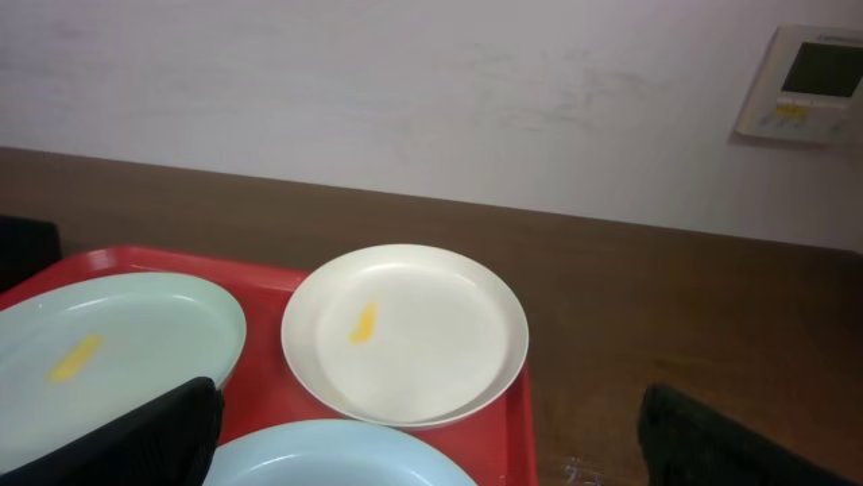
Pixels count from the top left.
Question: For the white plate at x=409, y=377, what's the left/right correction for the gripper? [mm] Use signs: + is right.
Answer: -15

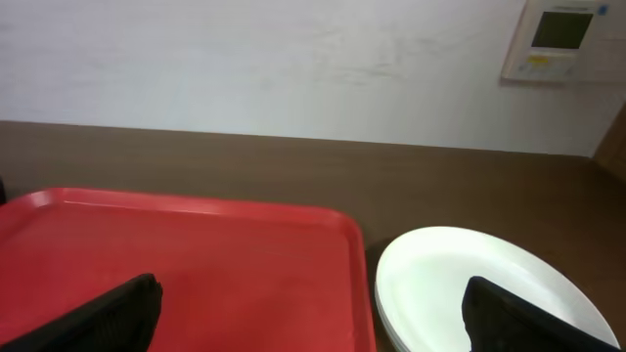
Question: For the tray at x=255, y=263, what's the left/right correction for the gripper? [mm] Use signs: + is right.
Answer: -58

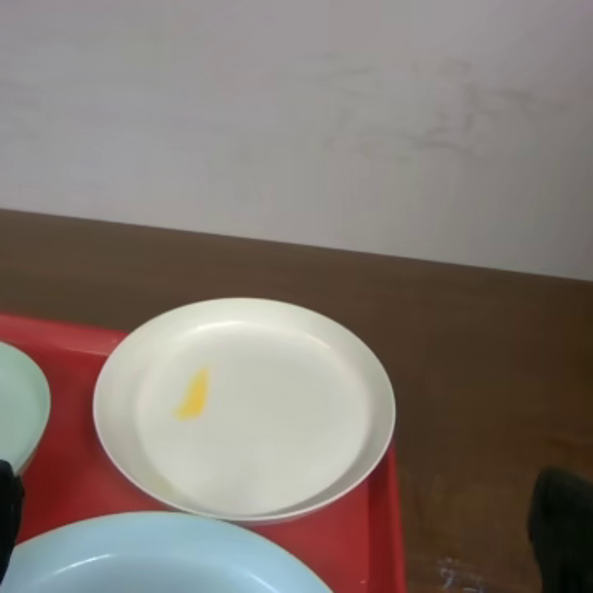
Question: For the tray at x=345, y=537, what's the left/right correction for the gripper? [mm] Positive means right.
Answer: 38

